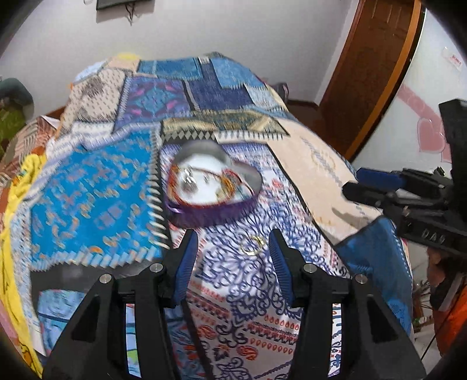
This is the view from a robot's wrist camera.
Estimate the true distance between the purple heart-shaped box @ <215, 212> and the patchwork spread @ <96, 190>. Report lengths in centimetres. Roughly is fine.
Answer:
Estimated: 15 cm.
